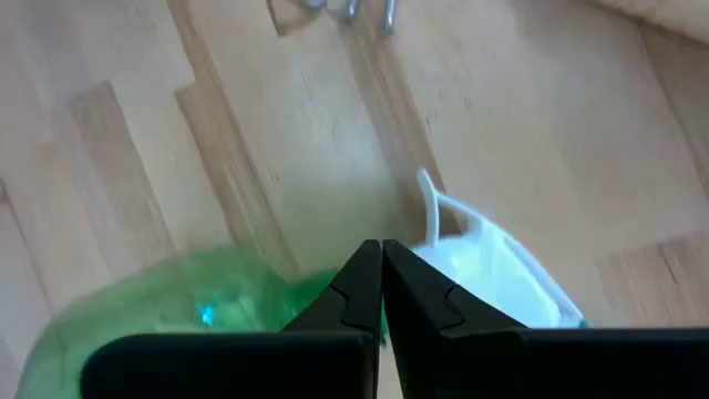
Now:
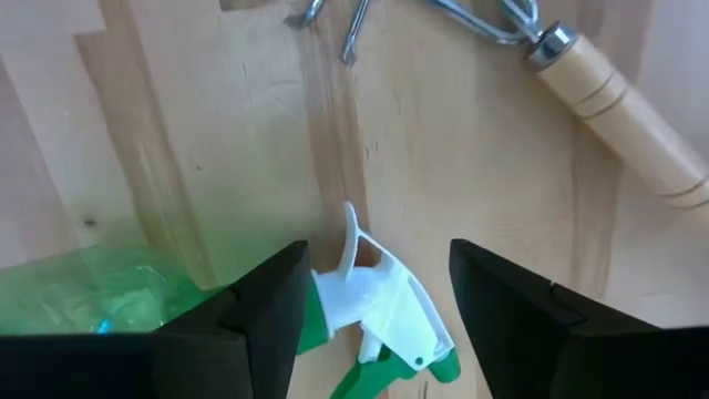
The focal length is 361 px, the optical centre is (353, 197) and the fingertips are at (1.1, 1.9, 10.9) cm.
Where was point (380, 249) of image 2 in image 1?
[464, 212]
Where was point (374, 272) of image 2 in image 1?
[465, 239]
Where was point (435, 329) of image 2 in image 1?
[554, 297]
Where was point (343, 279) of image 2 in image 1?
[430, 247]
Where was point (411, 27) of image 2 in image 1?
out of view
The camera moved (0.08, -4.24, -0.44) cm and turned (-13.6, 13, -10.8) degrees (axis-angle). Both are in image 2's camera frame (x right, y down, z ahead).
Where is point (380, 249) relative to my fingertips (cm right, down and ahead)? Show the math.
Same point in image 1: (464, 212)
Lens distortion: small
With the camera's turn undone = (464, 212) rotated by (13.6, -13, 10.8) degrees = (383, 139)
Disparity in y = 139 − 249 = -110 px
Pixels from centre = 139 − 197 = -58 px
Depth = (focal length × move down − pixels from centre × move ahead) ÷ disparity = (361 × (-4.24) − (-58) × (-0.44)) ÷ (-110) = (-1530.64 − 25.52) ÷ (-110) = -1556.16 ÷ (-110) = 14.1 cm
Right of the camera = (x − centre x) × depth ÷ focal length = (380 − 353) × 14.1 ÷ 361 = 1.1 cm
Down from the camera = (y − centre y) × depth ÷ focal length = (249 − 197) × 14.1 ÷ 361 = 2.0 cm
From the fingertips = (right, down, depth) − fingertips = (1.1, 2.0, 14.1) − (1.1, 1.9, 10.9) = (0.0, 0.1, 3.2) cm
Would the fingertips close on that exact spot? no
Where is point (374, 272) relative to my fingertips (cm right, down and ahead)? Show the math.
Same point in image 1: (465, 239)
Lens distortion: small
With the camera's turn undone = (465, 239) rotated by (13.6, -13, 10.8) degrees = (378, 165)
Disparity in y = 165 − 272 = -107 px
Pixels from centre = 165 − 197 = -32 px
Depth = (focal length × move down − pixels from centre × move ahead) ÷ disparity = (361 × (-4.24) − (-32) × (-0.44)) ÷ (-107) = (-1530.64 − 14.08) ÷ (-107) = -1544.72 ÷ (-107) = 14.4 cm
Right of the camera = (x − centre x) × depth ÷ focal length = (374 − 353) × 14.4 ÷ 361 = 0.8 cm
Down from the camera = (y − centre y) × depth ÷ focal length = (272 − 197) × 14.4 ÷ 361 = 3.0 cm
From the fingertips = (right, down, depth) − fingertips = (0.8, 3.0, 14.4) − (1.1, 1.9, 10.9) = (-0.3, 1.1, 3.5) cm
Would the fingertips close on that exact spot? no
